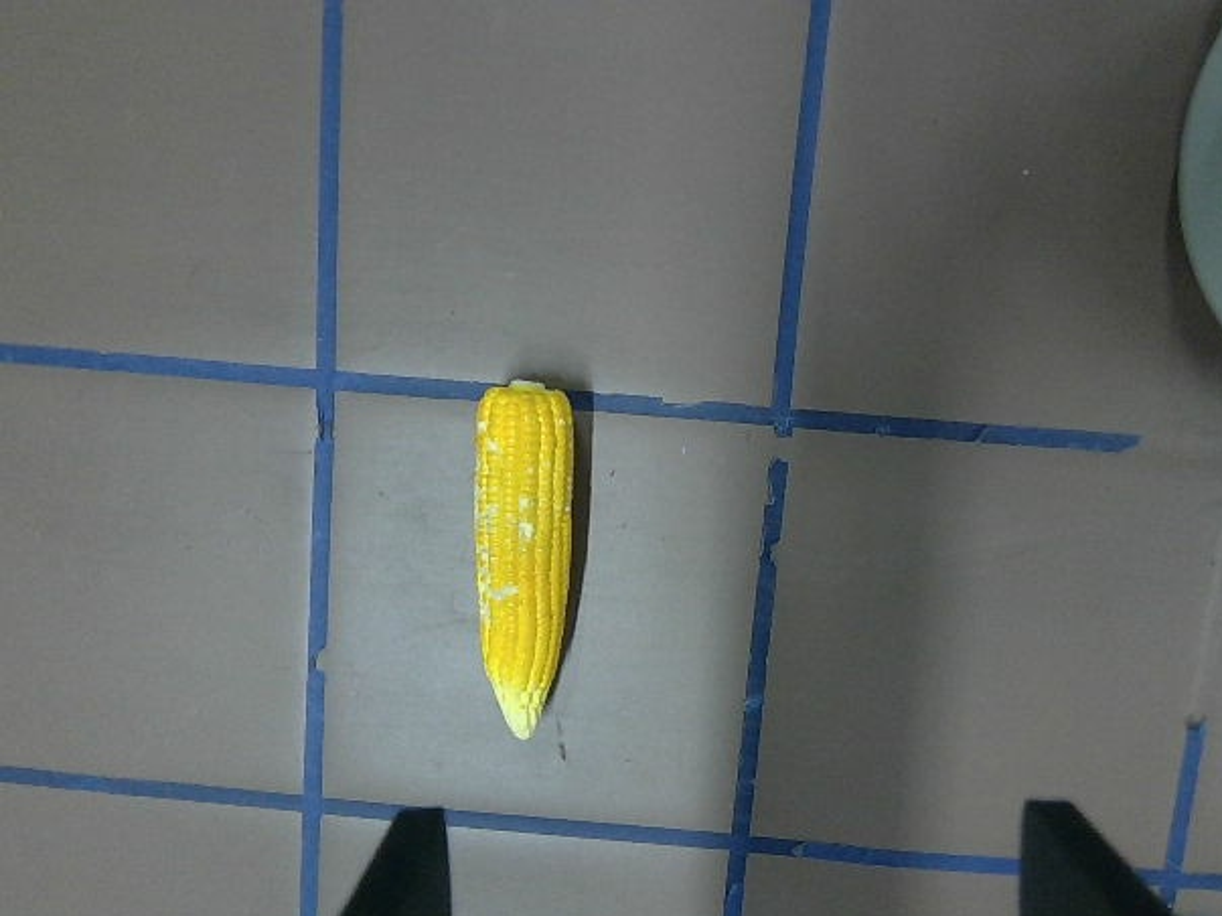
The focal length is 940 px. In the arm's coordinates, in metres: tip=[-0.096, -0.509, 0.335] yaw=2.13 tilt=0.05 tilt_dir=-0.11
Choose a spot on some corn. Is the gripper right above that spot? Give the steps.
Corn: pixel (523, 420)
Where the gripper would land: (696, 507)
Error right in the picture ≈ -0.086 m
Error up in the picture ≈ 0.048 m
Picture right, in the arm's axes = (cos(yaw), sin(yaw)) = (cos(2.13), sin(2.13)) = (-0.531, 0.848)
Picture up, in the arm's axes = (-sin(yaw), cos(yaw)) = (-0.848, -0.531)
Move = error right × picture right + error up × picture up = -0.086 × (-0.531, 0.848) + 0.048 × (-0.848, -0.531) = (0.005, -0.098) m
Target = tip + move = (-0.096, -0.509) + (0.005, -0.098) = (-0.091, -0.607) m
Length of the move = √(0.005² + (-0.098)²) = 0.098 m
Lined up (within 0.02 m)? 0.098 ≥ 0.02, so no
